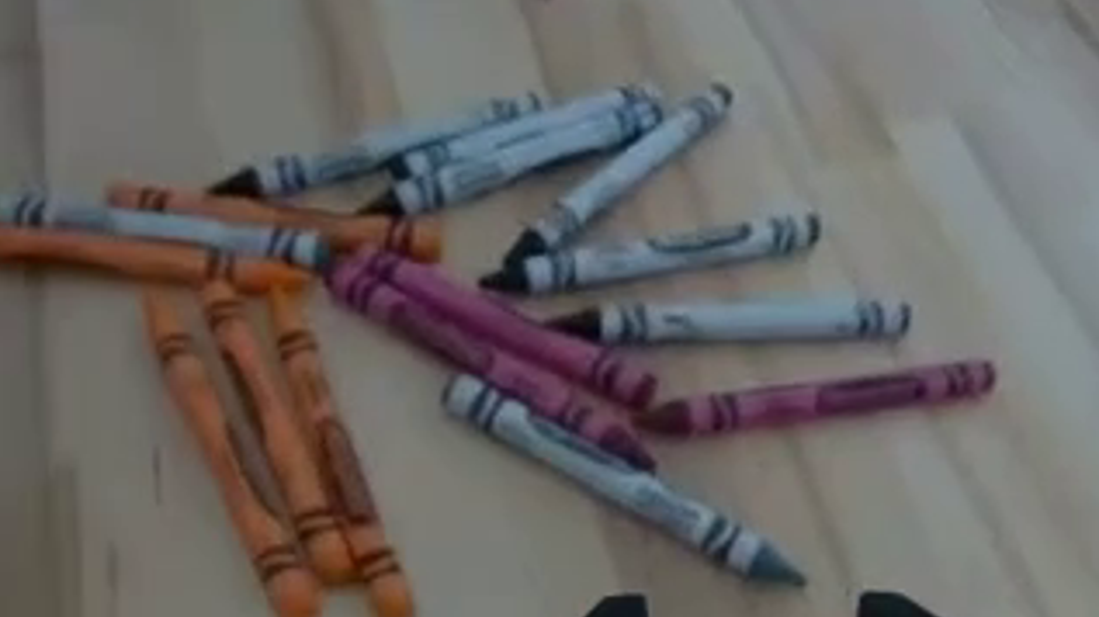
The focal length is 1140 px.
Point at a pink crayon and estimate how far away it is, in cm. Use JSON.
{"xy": [525, 379], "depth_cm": 26.1}
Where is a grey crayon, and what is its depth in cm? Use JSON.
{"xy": [702, 112], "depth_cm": 32.3}
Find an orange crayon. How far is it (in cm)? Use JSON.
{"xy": [292, 587], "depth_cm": 22.6}
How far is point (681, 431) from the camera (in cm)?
26.2
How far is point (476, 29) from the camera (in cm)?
33.6
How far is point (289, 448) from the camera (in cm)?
24.2
